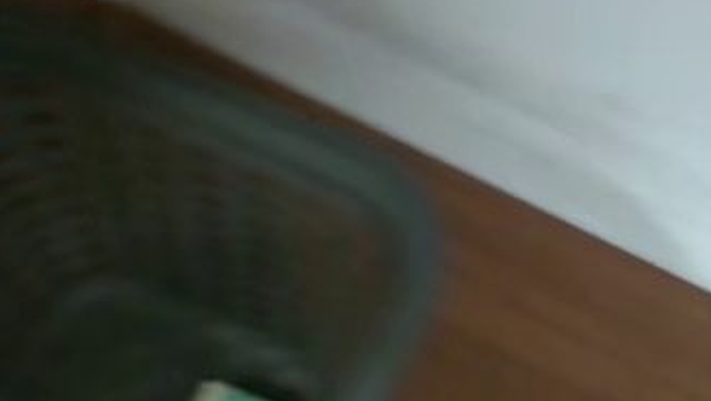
estimated depth of the surface at (224,280) (centimeters): 52.0
estimated depth of the surface at (24,213) (centimeters): 50.6
estimated depth of the surface at (532,287) (centimeters): 64.4
estimated depth of the surface at (551,89) (centimeters): 56.2
estimated depth of the surface at (696,295) (centimeters): 64.7
